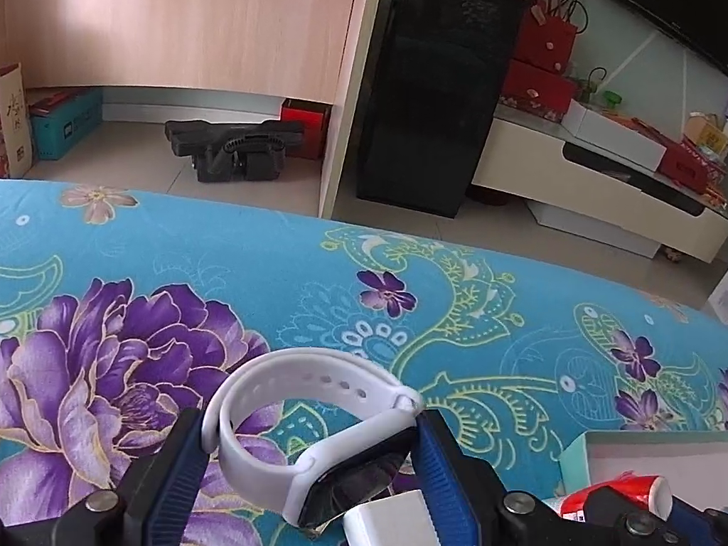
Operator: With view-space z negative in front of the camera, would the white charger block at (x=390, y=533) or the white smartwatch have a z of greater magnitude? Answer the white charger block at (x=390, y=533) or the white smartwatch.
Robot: The white charger block.
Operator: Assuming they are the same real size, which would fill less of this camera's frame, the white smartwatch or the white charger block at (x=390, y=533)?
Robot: The white charger block.
